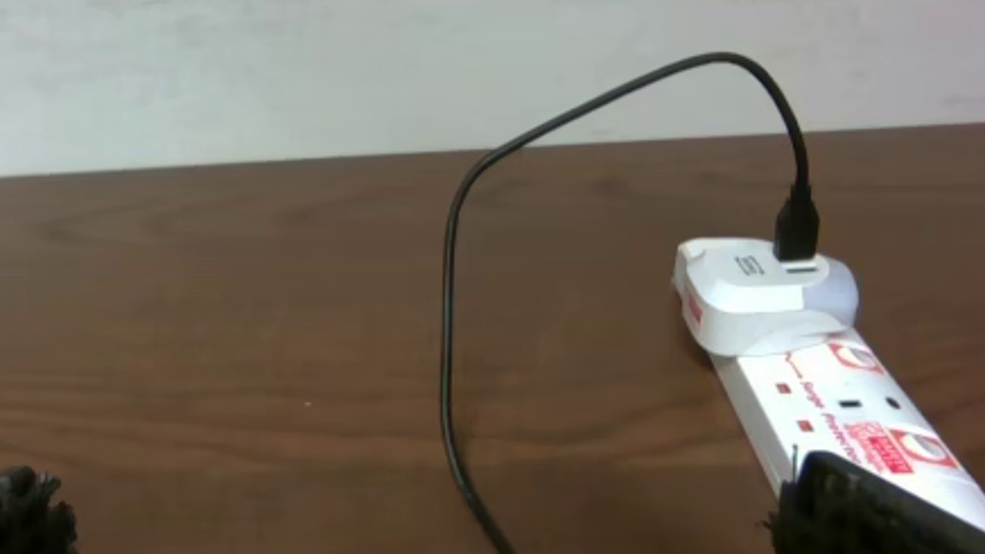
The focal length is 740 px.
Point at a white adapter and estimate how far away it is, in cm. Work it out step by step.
Pixel: (764, 308)
Edges: (684, 299), (857, 290)
Size in the image = √((857 - 684)² + (299 - 290)²) = 173 px
Actual size ≈ 7.4 cm
Distance = focal length · actual size / size in the image = 740 · 7.4 / 173 = 31.7 cm
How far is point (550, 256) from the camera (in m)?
0.45
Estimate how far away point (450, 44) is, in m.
0.57
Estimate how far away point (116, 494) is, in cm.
32.2
